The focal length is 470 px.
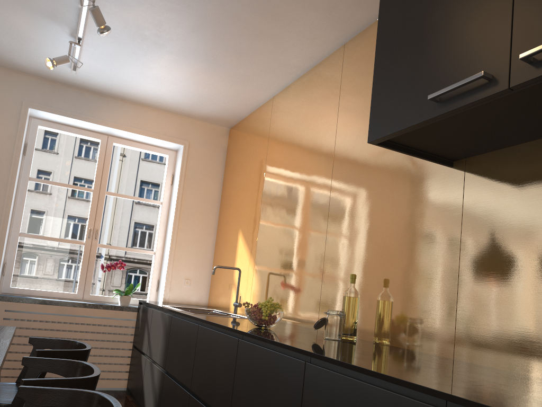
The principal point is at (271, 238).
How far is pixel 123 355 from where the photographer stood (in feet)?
14.5

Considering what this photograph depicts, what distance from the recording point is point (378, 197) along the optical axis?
2571mm

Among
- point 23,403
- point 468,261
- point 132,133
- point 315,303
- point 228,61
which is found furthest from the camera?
point 132,133

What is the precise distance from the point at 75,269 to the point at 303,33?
2068 inches

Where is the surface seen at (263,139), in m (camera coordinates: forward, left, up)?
(4.17, 0.07, 0.88)

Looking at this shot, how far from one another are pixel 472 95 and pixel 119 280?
5142cm

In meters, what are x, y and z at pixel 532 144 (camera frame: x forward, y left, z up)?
(1.78, -0.99, 0.36)

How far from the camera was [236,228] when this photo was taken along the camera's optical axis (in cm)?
443

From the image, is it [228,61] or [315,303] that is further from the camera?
[228,61]

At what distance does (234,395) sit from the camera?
218 centimetres

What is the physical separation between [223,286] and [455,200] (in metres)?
2.81

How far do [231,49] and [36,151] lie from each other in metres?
54.3

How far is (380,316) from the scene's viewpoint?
7.90ft

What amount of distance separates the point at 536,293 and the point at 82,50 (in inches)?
139

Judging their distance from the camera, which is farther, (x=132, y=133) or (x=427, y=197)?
(x=132, y=133)

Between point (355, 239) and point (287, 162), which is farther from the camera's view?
point (287, 162)

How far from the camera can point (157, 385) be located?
3.42 m

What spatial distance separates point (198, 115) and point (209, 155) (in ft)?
1.39

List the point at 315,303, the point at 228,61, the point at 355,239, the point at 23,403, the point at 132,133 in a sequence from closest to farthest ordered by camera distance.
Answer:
the point at 23,403 → the point at 355,239 → the point at 315,303 → the point at 228,61 → the point at 132,133

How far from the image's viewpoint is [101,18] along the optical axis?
2.78 metres

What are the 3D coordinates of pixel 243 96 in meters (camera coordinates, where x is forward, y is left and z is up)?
(4.16, 0.25, 1.27)

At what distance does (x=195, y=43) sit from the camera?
3.35 meters

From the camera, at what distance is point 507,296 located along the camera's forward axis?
5.84 feet
